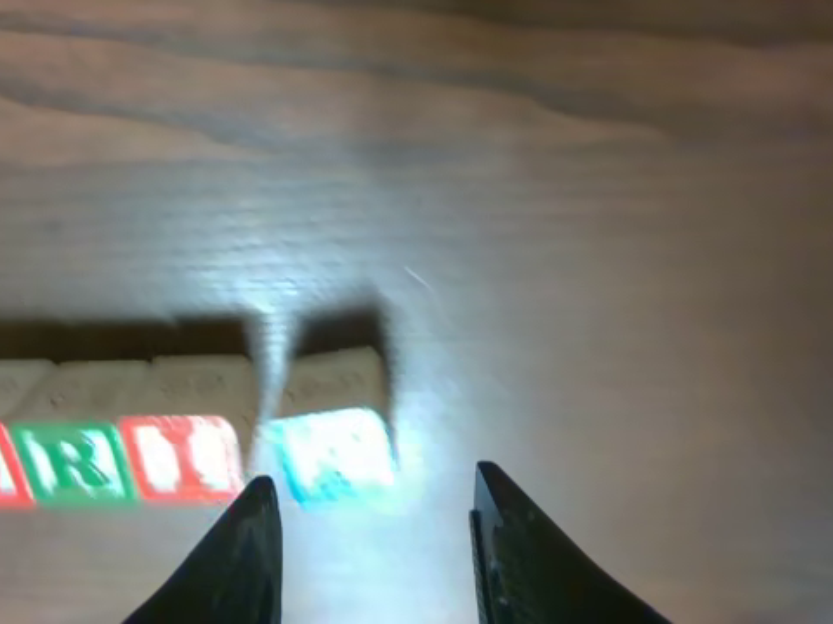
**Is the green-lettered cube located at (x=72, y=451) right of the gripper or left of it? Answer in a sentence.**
The side of the gripper that the green-lettered cube located at (x=72, y=451) is on is the left.

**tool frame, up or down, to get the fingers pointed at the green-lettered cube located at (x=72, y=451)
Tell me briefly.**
It's down in the gripper's frame.

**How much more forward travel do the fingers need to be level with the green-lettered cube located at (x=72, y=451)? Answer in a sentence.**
In the gripper's forward direction, the gap from the tips to the green-lettered cube located at (x=72, y=451) measures 0.050 meters.

